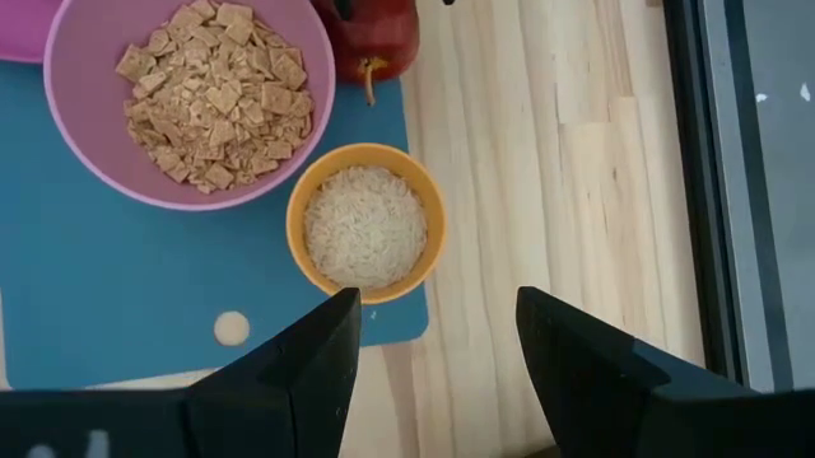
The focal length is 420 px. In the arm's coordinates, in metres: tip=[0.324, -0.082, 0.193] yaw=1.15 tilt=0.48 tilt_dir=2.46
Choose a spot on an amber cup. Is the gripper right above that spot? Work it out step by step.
Amber cup: at (367, 223)
Where the gripper would land: (399, 290)
Offset right in the image ~ -0.016 m
Offset up in the image ~ 0.036 m
Image right, in the arm's axes = (cos(yaw), sin(yaw)) = (cos(1.15), sin(1.15)) = (0.408, 0.913)
Image up, in the arm's axes = (-sin(yaw), cos(yaw)) = (-0.913, 0.408)
Move = offset right * image right + offset up * image up = -0.016 * (0.408, 0.913) + 0.036 * (-0.913, 0.408) = (-0.039, 0.000) m
Target = tip + move = (0.324, -0.082) + (-0.039, 0.000) = (0.285, -0.082) m
Distance to move = sqrt((-0.039)**2 + 0.000**2) = 0.039 m
Lined up (within 0.02 m)? 0.039 >= 0.02, so no
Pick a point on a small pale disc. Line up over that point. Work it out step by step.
Small pale disc: at (229, 327)
Where the gripper would land: (399, 290)
Offset right in the image ~ -0.107 m
Offset up in the image ~ -0.030 m
Image right, in the arm's axes = (cos(yaw), sin(yaw)) = (cos(1.15), sin(1.15)) = (0.408, 0.913)
Image up, in the arm's axes = (-sin(yaw), cos(yaw)) = (-0.913, 0.408)
Move = offset right * image right + offset up * image up = -0.107 * (0.408, 0.913) + (-0.030) * (-0.913, 0.408) = (-0.016, -0.110) m
Target = tip + move = (0.324, -0.082) + (-0.016, -0.110) = (0.308, -0.192) m
Distance to move = sqrt((-0.016)**2 + (-0.110)**2) = 0.111 m
Already lined up (within 0.02 m)? 0.111 >= 0.02, so no
